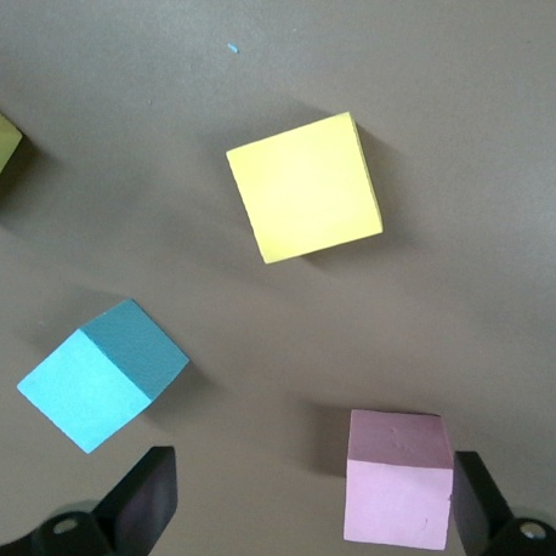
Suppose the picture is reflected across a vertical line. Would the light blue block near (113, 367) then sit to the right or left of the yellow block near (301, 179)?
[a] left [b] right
[b]
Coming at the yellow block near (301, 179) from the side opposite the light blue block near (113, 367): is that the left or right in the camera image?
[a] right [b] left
[a]
